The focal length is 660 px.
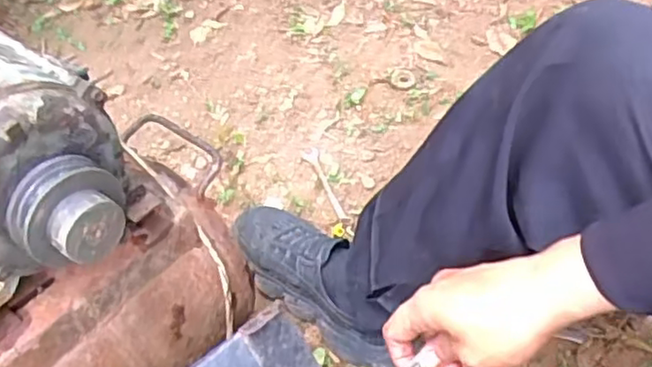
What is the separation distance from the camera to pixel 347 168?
3.450 ft

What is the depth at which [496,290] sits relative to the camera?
17.39 inches

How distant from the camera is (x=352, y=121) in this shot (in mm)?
1119

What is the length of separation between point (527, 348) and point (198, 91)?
871 mm

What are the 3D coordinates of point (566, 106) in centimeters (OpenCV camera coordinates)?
(16.8, -5.4, 46.0)

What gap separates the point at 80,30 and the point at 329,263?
30.56 inches

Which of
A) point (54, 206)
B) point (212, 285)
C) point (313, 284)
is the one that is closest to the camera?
point (54, 206)

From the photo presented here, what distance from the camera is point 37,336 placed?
1.746 ft

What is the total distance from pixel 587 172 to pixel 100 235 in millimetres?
341

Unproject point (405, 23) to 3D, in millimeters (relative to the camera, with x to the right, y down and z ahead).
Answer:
(158, -317, 1302)

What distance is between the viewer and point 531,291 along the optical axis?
0.424 meters

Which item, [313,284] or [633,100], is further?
[313,284]

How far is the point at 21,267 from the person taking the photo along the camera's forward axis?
1.543ft

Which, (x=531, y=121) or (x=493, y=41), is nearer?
(x=531, y=121)

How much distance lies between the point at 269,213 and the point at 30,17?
0.752 metres

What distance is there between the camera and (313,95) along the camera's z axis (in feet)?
3.844

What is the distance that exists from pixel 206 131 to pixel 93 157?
642 mm

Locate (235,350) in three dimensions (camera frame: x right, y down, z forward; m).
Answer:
(-0.061, 0.112, 0.441)

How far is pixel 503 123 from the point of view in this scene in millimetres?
527

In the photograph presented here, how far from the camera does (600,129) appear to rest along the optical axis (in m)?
0.446

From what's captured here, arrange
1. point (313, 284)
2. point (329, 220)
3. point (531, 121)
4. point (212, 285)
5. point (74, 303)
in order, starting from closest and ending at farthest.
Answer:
point (531, 121)
point (74, 303)
point (212, 285)
point (313, 284)
point (329, 220)

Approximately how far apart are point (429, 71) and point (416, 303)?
790 mm

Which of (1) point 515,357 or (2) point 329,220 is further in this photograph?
(2) point 329,220
